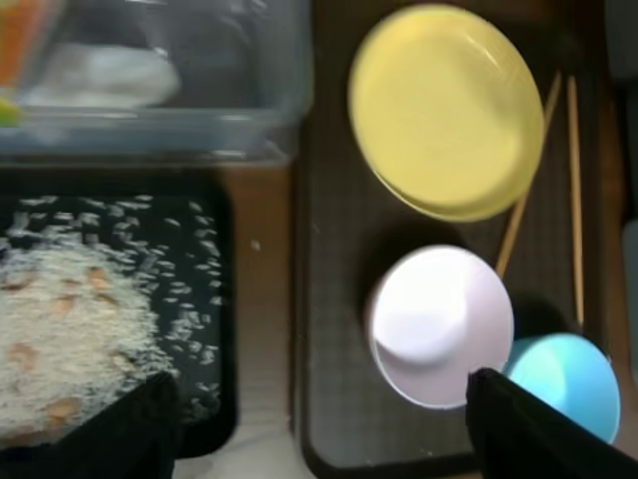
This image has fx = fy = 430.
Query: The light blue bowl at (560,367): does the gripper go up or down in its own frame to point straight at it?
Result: down
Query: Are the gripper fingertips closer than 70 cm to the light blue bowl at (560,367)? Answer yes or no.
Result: yes
